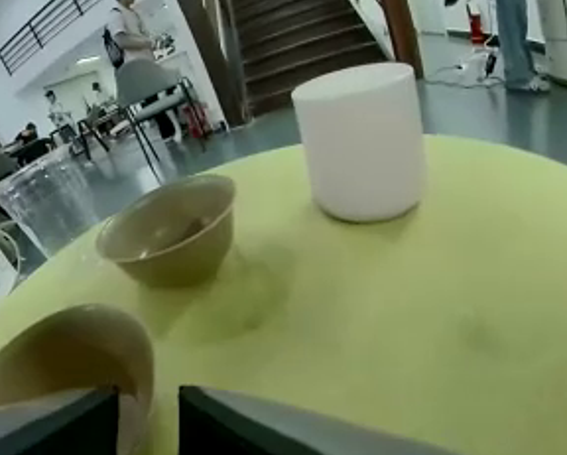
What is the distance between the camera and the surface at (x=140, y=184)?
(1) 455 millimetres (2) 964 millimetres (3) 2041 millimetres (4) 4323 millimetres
(3)

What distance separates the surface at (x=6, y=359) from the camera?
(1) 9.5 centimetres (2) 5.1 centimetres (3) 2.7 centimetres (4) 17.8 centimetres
(1)

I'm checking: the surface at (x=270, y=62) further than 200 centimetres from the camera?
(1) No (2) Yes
(2)

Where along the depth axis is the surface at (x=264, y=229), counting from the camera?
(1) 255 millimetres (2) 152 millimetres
(1)

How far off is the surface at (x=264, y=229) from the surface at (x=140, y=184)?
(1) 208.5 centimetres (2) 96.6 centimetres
(1)

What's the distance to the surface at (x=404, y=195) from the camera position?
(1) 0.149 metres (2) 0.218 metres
(2)

